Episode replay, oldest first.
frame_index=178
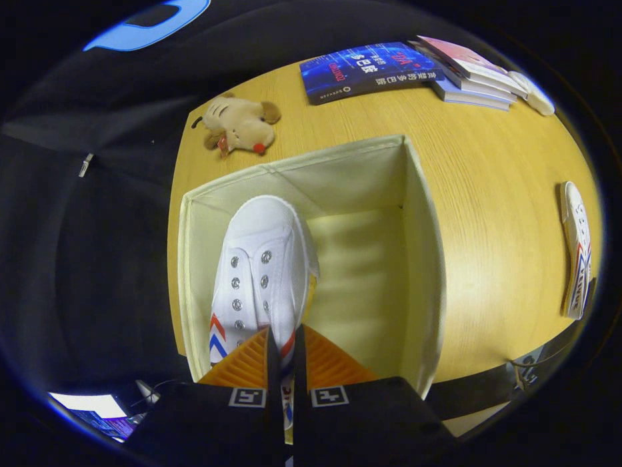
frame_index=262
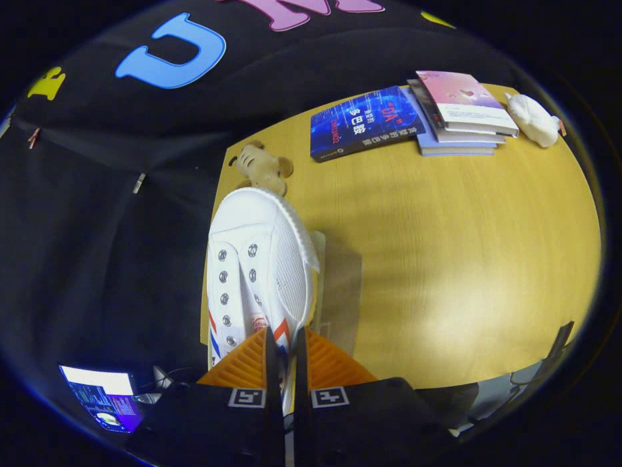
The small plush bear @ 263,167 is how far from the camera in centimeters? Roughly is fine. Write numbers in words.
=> Fifty-two centimetres
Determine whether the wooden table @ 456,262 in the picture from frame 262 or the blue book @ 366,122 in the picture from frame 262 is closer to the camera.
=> The wooden table
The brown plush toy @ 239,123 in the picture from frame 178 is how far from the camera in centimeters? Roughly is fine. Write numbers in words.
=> Thirty-four centimetres
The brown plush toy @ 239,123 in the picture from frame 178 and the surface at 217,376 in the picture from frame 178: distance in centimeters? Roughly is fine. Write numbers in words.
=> Forty-two centimetres
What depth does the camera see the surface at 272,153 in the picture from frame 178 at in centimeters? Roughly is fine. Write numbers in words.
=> Thirty-seven centimetres
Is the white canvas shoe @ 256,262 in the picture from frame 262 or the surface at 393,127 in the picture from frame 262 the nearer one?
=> The white canvas shoe @ 256,262 in the picture from frame 262
